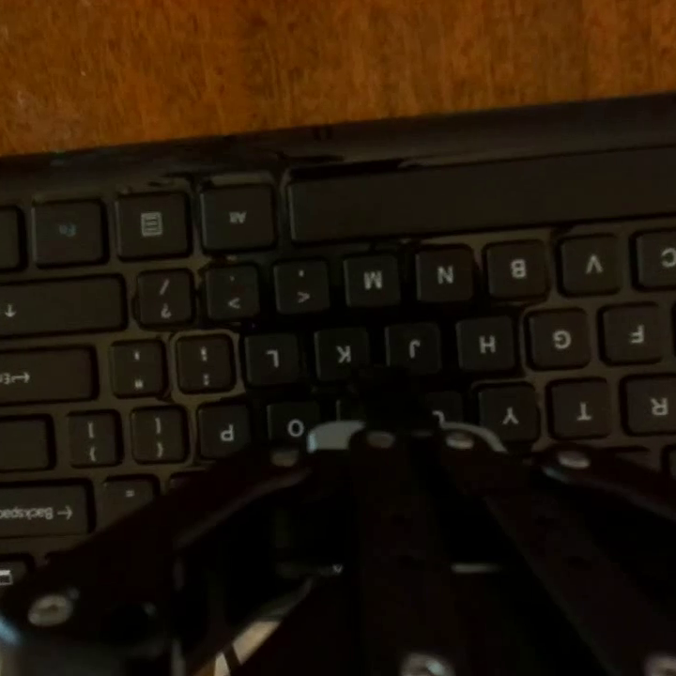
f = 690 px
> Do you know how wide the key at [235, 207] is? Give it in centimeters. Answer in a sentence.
From the image, the width of the key at [235, 207] is estimated at 1.9 centimeters.
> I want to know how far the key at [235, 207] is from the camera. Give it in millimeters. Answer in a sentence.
From where the picture was taken, the key at [235, 207] is about 187 millimeters away.
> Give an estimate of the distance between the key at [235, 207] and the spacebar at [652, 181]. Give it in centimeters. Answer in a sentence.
A straight line from the key at [235, 207] to the spacebar at [652, 181] would be 10.8 centimeters long.
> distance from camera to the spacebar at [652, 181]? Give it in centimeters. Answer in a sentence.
The spacebar at [652, 181] appears at a camera distance of 17.7 centimeters.
